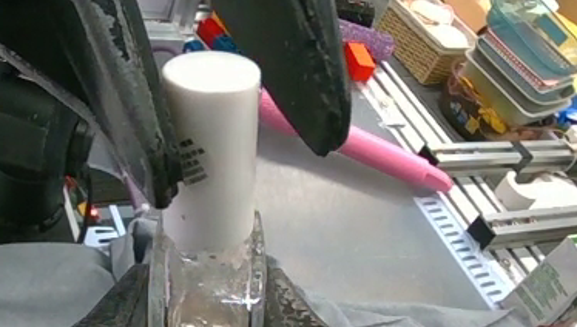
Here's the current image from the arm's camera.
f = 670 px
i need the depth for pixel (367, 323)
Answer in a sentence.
By my estimate, pixel (367, 323) is 51.7 cm from the camera.
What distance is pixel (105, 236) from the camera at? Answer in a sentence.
The camera sees pixel (105, 236) at a depth of 55.3 cm.
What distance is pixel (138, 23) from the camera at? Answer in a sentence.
Pixel (138, 23) has a depth from the camera of 9.7 cm.
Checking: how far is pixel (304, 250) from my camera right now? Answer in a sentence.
Pixel (304, 250) has a depth from the camera of 63.1 cm.
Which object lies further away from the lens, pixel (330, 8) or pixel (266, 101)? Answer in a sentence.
Comparing pixel (266, 101) and pixel (330, 8), the more distant object is pixel (266, 101).
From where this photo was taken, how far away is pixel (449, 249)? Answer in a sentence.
From where the picture was taken, pixel (449, 249) is about 71.3 cm away.
